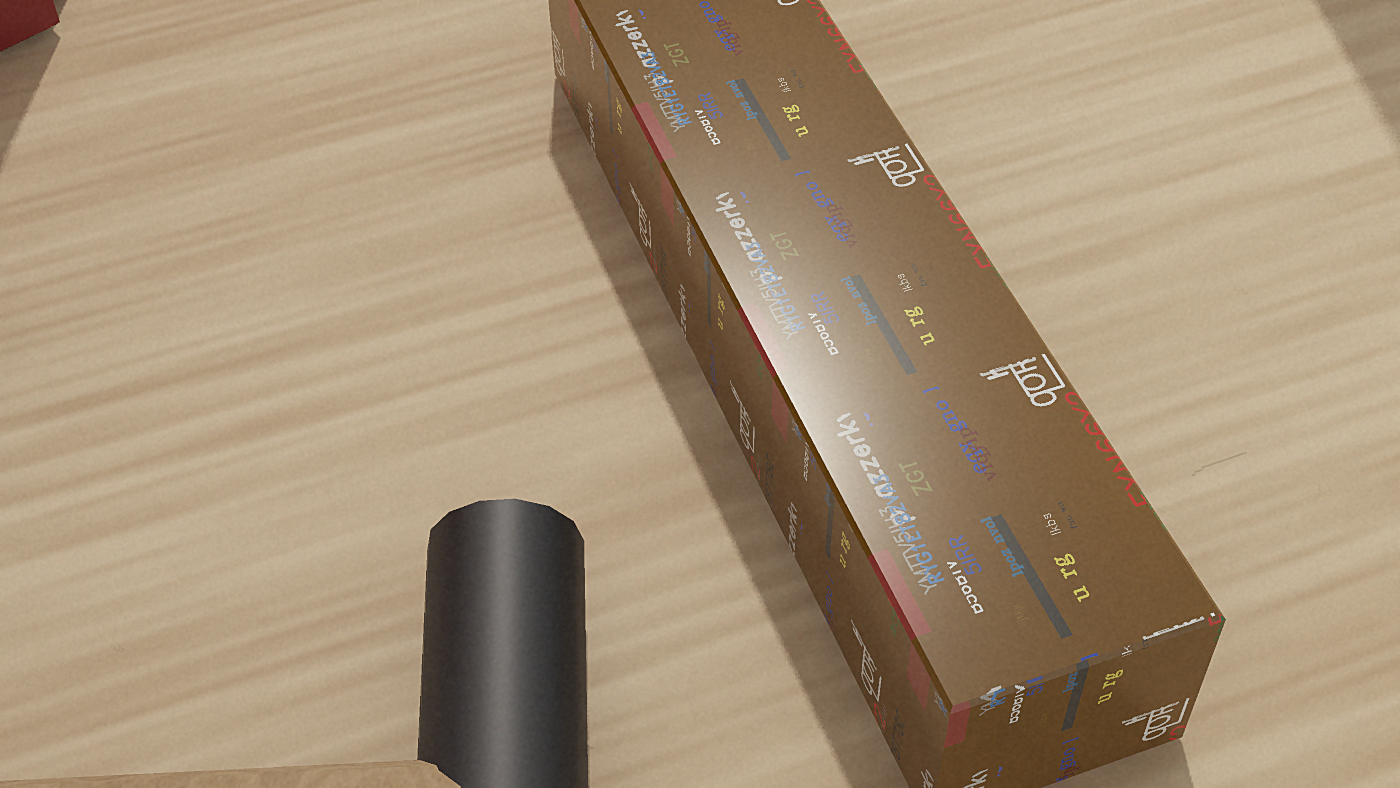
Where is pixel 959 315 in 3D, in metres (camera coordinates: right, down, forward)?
(0.045, -0.014, 0.329)

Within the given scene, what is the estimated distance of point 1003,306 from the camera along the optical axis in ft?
1.084

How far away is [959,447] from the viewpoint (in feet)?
1.019

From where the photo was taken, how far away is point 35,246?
1.291 ft

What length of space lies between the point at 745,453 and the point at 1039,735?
3.32 inches

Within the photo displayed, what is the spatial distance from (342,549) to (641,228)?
0.091 metres

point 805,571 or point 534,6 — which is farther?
point 534,6

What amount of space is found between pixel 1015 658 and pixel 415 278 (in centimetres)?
15.9

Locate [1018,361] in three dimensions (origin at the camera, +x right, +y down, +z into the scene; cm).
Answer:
(5.4, -0.5, 32.2)

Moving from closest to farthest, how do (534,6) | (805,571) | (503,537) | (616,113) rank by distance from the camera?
(503,537) → (805,571) → (616,113) → (534,6)

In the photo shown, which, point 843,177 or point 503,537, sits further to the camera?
point 843,177

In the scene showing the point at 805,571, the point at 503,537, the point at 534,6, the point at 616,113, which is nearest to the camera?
the point at 503,537

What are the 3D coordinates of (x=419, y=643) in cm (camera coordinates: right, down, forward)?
(-4.9, 4.3, 33.1)

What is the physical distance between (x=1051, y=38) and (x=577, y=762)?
0.218 meters

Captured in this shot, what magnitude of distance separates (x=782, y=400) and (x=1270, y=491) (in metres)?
0.098

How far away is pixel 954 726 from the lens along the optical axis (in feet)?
0.930

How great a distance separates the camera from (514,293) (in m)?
0.384

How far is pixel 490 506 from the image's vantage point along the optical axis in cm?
31.7

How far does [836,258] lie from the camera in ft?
1.109

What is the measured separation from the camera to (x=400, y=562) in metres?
0.342

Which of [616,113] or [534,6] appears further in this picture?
[534,6]

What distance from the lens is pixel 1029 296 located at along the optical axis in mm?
382

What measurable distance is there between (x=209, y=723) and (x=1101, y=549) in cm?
15.0
